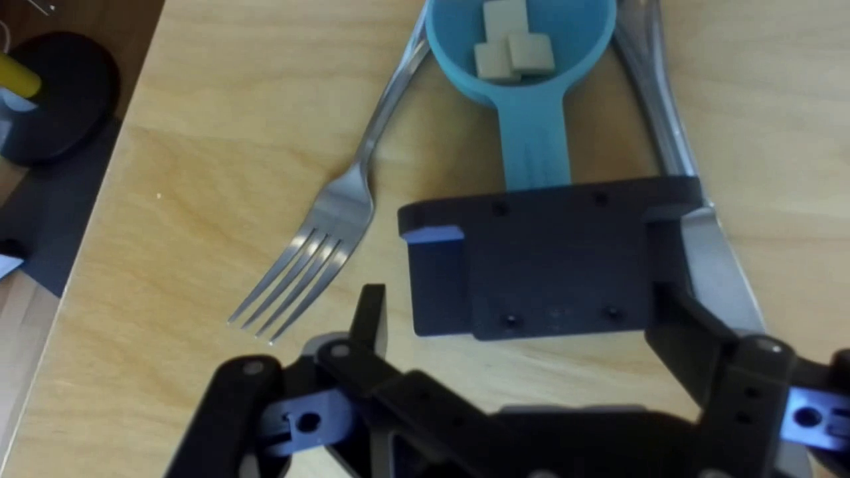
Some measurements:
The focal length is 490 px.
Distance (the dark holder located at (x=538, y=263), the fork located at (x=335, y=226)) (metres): 0.096
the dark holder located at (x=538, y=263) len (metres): 0.091
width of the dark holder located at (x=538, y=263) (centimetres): 4.3
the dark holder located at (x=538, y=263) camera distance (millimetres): 142
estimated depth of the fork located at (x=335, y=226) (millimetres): 204
